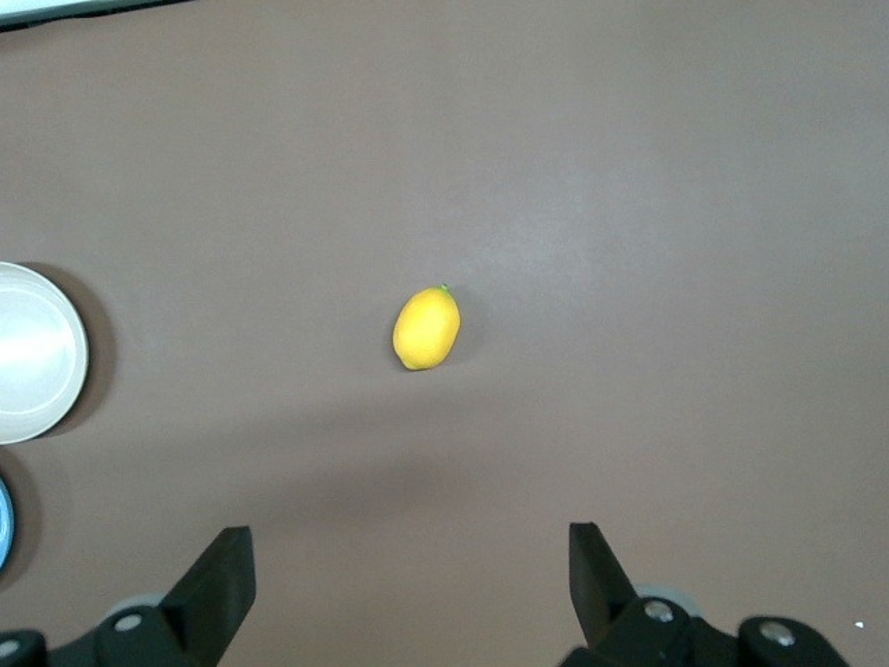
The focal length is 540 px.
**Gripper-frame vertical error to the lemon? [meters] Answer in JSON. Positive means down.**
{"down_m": -0.027}

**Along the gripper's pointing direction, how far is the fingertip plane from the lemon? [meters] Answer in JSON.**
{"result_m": 0.369}

